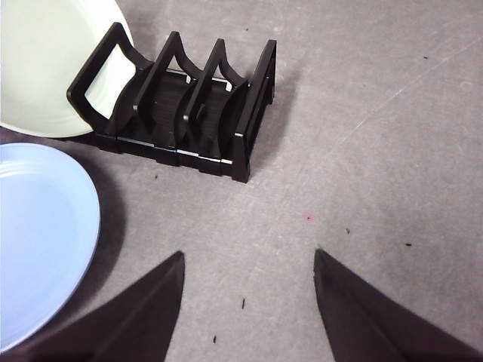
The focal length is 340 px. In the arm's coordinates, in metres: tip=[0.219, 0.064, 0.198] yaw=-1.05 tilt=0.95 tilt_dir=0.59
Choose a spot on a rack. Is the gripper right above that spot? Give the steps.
Rack: at (189, 117)
Going straight down, the gripper lands at: (268, 338)
Error right in the picture ≈ -0.059 m
Error up in the picture ≈ 0.160 m
Picture right, in the arm's axes = (cos(yaw), sin(yaw)) = (cos(-1.05), sin(-1.05)) = (0.498, -0.867)
Picture up, in the arm's axes = (-sin(yaw), cos(yaw)) = (0.867, 0.498)
Move = error right × picture right + error up × picture up = -0.059 × (0.498, -0.867) + 0.160 × (0.867, 0.498) = (0.109, 0.131) m
New position = tip + move = (0.219, 0.064) + (0.109, 0.131) = (0.328, 0.195) m
Length of the move = √(0.109² + 0.131²) = 0.170 m
Lined up (within 0.02 m)? 0.170 ≥ 0.02, so no
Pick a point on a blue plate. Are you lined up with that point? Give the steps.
Blue plate: at (49, 201)
Going straight down, the gripper lands at: (268, 338)
Error right in the picture ≈ -0.205 m
Error up in the picture ≈ 0.117 m
Picture right, in the arm's axes = (cos(yaw), sin(yaw)) = (cos(-1.05), sin(-1.05)) = (0.498, -0.867)
Picture up, in the arm's axes = (-sin(yaw), cos(yaw)) = (0.867, 0.498)
Move = error right × picture right + error up × picture up = -0.205 × (0.498, -0.867) + 0.117 × (0.867, 0.498) = (-0.001, 0.236) m
New position = tip + move = (0.219, 0.064) + (-0.001, 0.236) = (0.218, 0.300) m
Length of the move = √((-0.001)² + 0.236²) = 0.236 m
Lined up (within 0.02 m)? 0.236 ≥ 0.02, so no
